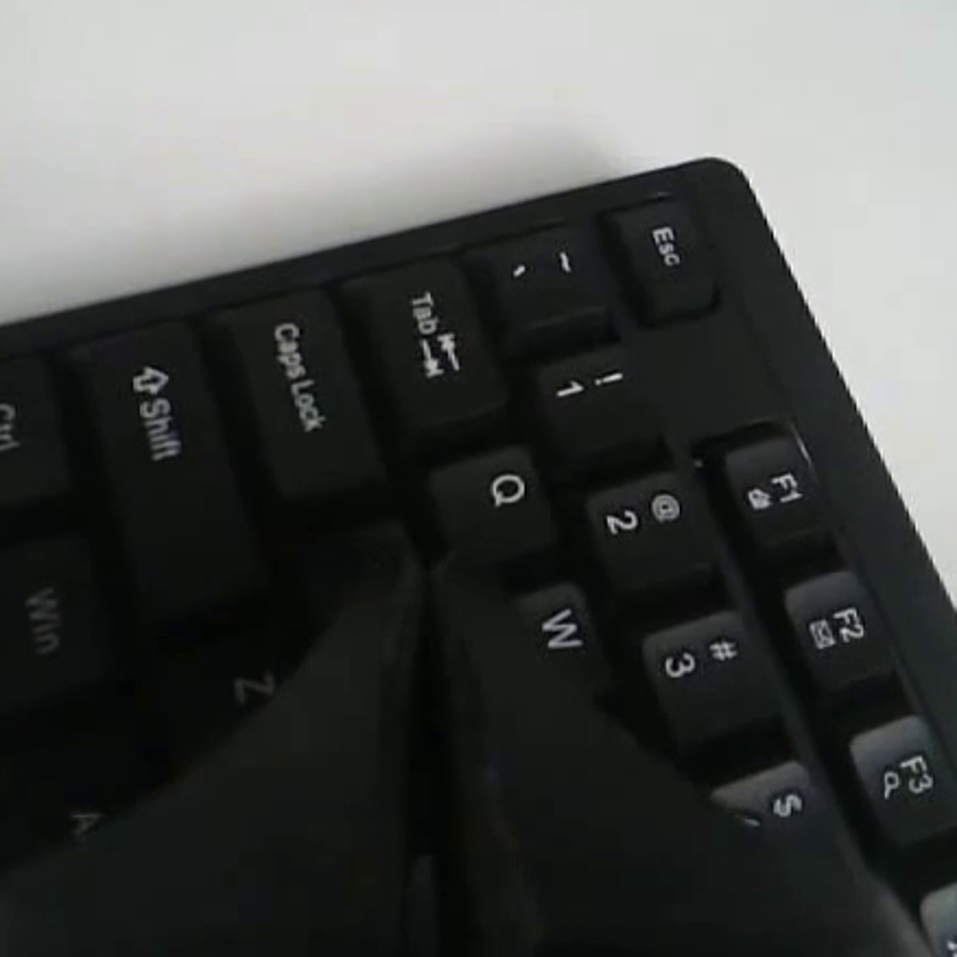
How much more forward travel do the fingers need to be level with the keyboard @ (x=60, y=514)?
19 mm
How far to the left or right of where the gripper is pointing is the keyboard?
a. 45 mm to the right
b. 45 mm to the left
b. 45 mm to the left
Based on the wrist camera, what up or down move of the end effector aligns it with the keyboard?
13 mm up
